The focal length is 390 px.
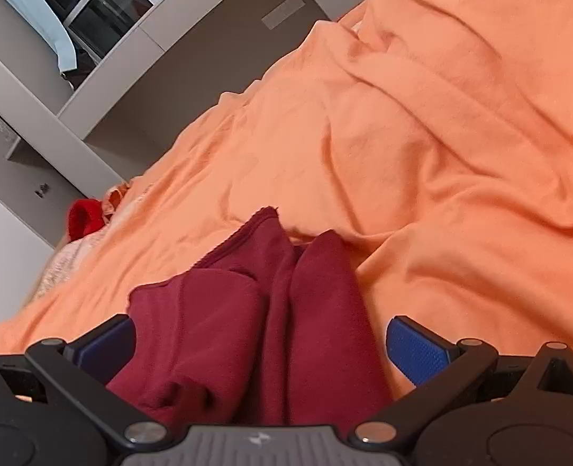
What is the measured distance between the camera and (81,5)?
196.4 cm

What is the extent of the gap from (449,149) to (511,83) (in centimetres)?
6.8

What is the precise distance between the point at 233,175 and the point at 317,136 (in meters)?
0.164

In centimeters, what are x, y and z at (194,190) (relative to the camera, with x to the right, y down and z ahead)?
(-13.1, -6.0, 54.8)

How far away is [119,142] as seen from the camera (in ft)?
7.019

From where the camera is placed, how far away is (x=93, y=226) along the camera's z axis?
4.449 feet

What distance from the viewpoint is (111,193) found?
4.594 ft

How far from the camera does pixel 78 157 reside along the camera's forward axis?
1928 mm

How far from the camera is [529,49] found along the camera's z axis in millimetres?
214

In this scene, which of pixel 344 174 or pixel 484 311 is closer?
pixel 484 311

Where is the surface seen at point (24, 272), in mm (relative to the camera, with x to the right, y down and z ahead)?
(-1447, 227, 1823)

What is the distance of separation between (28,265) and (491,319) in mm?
2298

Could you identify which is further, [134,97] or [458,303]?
[134,97]

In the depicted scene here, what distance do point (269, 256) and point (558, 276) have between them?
0.192m

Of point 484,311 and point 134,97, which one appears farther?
point 134,97

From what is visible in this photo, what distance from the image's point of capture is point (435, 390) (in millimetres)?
72

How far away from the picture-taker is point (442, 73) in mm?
260
